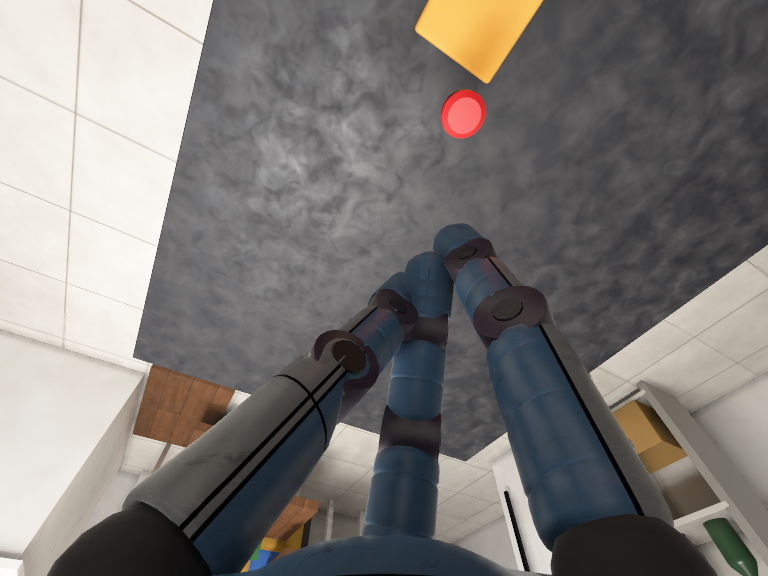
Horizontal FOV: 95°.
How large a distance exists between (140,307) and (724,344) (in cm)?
295.5

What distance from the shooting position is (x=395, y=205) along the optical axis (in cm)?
58.0

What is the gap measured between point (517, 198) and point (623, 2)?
0.260 metres

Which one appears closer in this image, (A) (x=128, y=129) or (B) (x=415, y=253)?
(B) (x=415, y=253)

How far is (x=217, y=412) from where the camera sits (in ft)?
6.798

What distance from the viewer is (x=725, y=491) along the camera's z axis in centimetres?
152.1

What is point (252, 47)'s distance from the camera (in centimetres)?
45.0

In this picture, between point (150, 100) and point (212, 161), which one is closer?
point (212, 161)

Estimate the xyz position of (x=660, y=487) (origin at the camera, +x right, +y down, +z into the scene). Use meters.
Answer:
(1.557, 1.123, 1.970)

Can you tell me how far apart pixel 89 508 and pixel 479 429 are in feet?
8.252

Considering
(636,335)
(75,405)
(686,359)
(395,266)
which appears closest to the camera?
(395,266)

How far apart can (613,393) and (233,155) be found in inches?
93.25

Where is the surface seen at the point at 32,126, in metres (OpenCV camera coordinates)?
(-1.190, -0.547, 1.184)

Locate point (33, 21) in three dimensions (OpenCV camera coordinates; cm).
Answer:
(-101.9, -77.5, 101.7)

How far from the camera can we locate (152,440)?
2.335 m

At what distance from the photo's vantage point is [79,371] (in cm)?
177.3

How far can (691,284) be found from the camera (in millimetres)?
682

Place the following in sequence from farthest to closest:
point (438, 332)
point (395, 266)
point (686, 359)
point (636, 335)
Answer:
point (686, 359) > point (636, 335) > point (395, 266) > point (438, 332)

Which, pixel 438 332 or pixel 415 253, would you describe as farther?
pixel 415 253

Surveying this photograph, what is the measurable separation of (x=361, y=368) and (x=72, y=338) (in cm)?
232.1

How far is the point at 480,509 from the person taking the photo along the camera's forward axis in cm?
302.2

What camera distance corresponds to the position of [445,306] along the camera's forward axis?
0.390ft

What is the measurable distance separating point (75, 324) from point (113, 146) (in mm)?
1009
